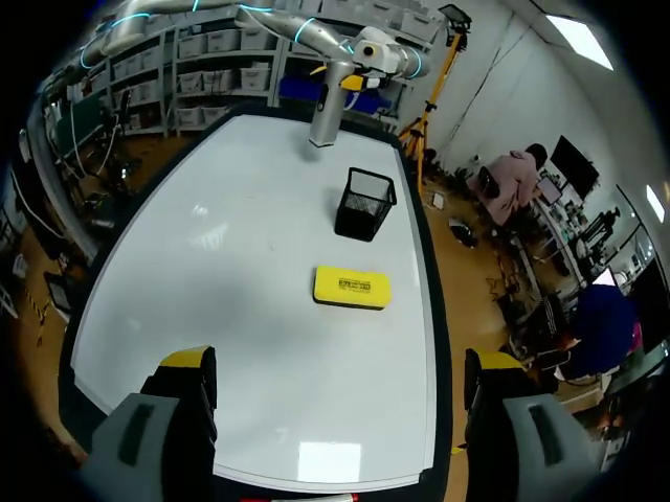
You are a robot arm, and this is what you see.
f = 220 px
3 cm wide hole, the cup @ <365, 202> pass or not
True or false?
false
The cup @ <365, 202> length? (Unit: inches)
4.7 in
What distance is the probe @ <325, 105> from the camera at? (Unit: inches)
13.3 in
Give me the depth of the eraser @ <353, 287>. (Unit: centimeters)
30.2 cm
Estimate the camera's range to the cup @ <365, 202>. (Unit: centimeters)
32.5 cm
